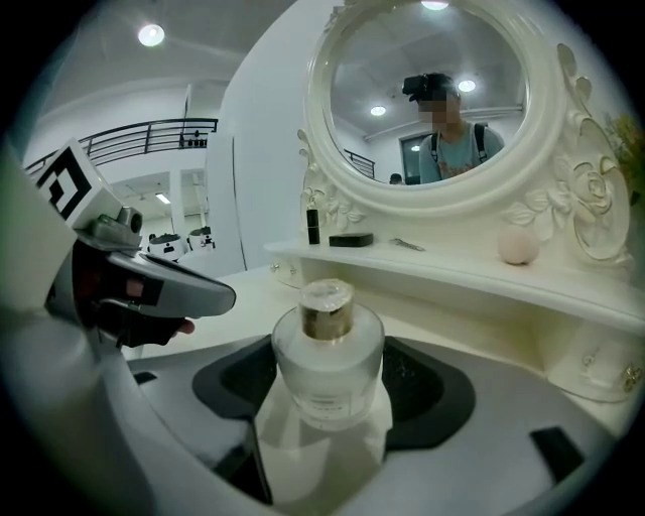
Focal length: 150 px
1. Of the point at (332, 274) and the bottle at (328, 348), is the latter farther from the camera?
no
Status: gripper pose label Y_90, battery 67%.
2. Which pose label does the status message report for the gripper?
Y_90
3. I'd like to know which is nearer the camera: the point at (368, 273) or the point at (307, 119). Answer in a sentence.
From the camera's viewpoint, the closer of the point at (368, 273) and the point at (307, 119) is the point at (368, 273).
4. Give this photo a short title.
Bottle at a white vanity
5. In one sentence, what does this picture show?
A gripper is positioned around a frosted bottle with a shiny cap, in front of an ornate white vanity with a mirror.
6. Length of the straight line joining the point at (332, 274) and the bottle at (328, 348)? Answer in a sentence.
The distance separating the point at (332, 274) and the bottle at (328, 348) is roughly 263 mm.
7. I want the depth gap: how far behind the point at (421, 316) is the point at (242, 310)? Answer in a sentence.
The camera's distance to the point at (242, 310) is greater than its distance to the point at (421, 316) by 72 mm.
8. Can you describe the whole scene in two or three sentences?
A wide-angle view shows grey and black gripper jaws on either side of a pale bottle at a white dressing table. Behind it, a shelf holds a few small items, including a dark tube and a pale pink round object, beneath an ornate oval mirror. The mirror reflects a person with a device on their head, and a dark railing is visible in the bright room to the left.
